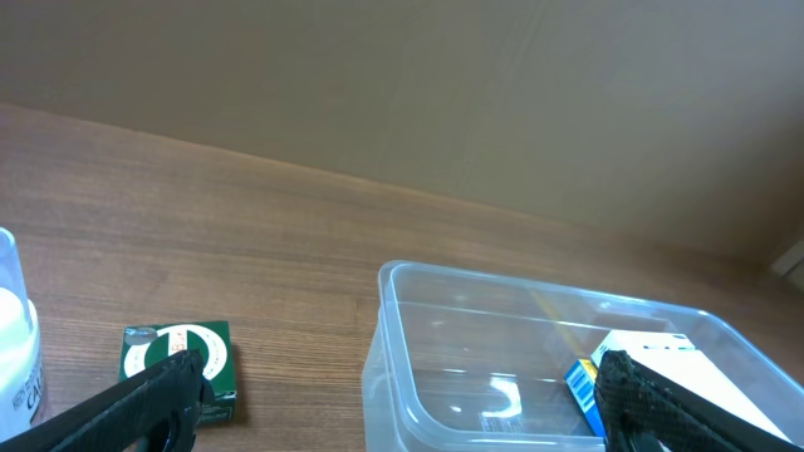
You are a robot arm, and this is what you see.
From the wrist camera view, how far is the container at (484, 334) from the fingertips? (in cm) 24.8
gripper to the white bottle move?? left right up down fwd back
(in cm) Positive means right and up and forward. [-14.4, -5.5, 3.8]
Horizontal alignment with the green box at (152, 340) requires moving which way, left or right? left
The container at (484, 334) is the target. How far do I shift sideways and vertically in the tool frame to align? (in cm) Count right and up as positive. [6.6, -15.0]
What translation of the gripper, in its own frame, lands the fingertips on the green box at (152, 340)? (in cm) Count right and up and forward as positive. [-15.8, -10.5, 12.6]
